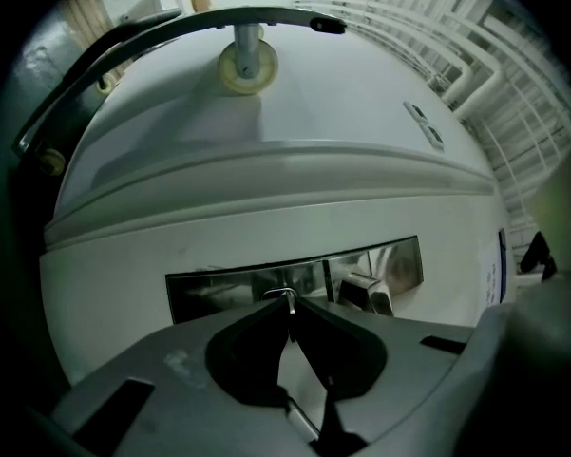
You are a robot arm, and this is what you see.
Relative to the camera, the lock plate at (224, 288) sits at a depth of 12.9 cm.
The distance of the spot at (209, 189) from the lock plate at (224, 288) is about 12.7 cm.
Of the spot at (409, 209) and the door handle at (365, 292), the lower depth value goes to the door handle at (365, 292).
The spot at (284, 257) appears at a camera distance of 14.1 cm.
The z-distance from the camera to the spot at (209, 189) is 17.5 cm.
